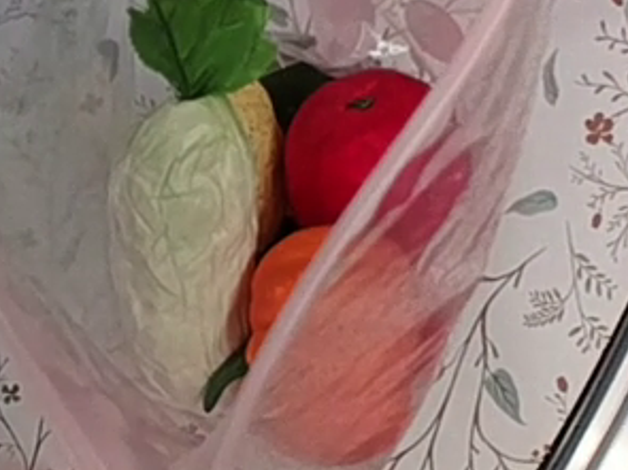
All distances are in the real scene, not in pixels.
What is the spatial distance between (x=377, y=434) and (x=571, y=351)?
185 mm

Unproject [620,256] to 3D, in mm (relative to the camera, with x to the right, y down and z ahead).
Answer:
(168, 13, 375)

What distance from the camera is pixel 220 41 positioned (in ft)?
0.67

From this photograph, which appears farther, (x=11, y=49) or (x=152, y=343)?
(x=11, y=49)

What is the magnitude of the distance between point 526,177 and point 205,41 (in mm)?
228

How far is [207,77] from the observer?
0.691 feet

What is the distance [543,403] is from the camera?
37.0 centimetres

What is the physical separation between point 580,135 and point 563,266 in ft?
0.23

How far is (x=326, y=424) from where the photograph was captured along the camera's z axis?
21.3 centimetres

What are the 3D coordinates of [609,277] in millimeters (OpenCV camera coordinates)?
(161, 24, 374)

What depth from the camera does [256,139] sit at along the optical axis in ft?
0.75

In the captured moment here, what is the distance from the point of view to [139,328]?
231mm

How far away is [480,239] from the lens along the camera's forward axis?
37.5 centimetres

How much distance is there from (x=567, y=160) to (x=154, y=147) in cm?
25.0

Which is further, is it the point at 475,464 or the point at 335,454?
the point at 475,464

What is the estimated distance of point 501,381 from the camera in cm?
37.1
